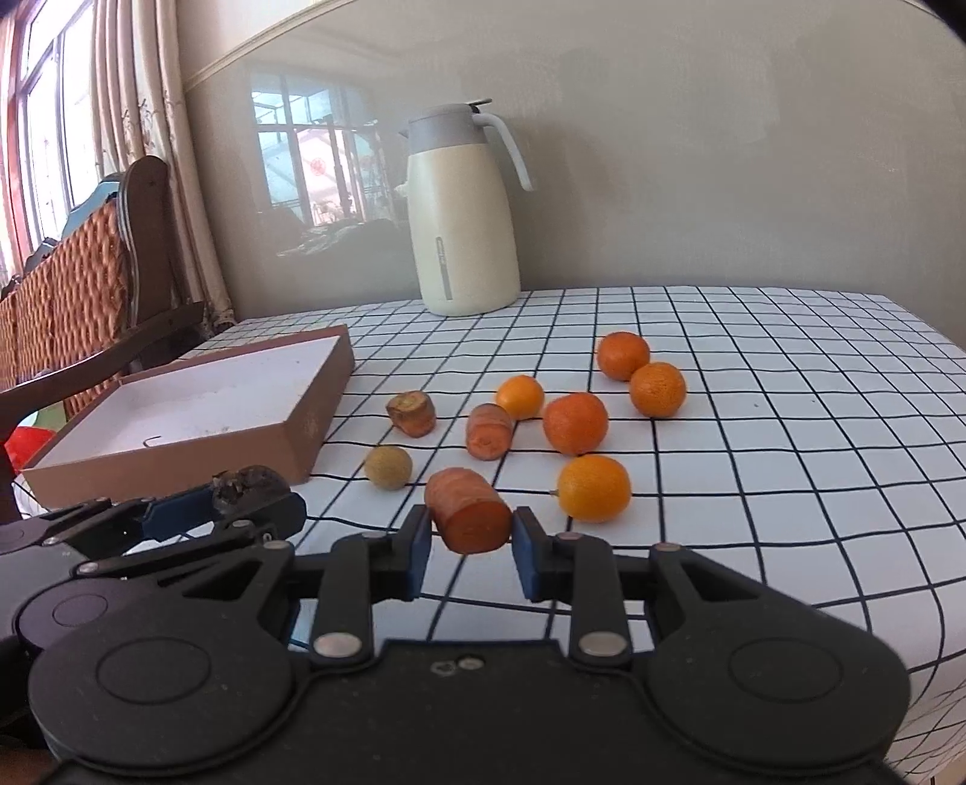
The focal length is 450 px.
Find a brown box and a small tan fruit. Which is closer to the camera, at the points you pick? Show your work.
Brown box: pixel (179, 423), depth: about 39.9 cm
Small tan fruit: pixel (387, 467), depth: about 25.5 cm
Depths: 25.5 < 39.9
Answer: small tan fruit
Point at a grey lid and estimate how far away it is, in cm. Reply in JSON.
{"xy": [441, 126], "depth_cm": 46.0}
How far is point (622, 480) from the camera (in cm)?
20.2
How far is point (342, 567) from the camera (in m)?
0.08
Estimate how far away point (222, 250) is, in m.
0.79
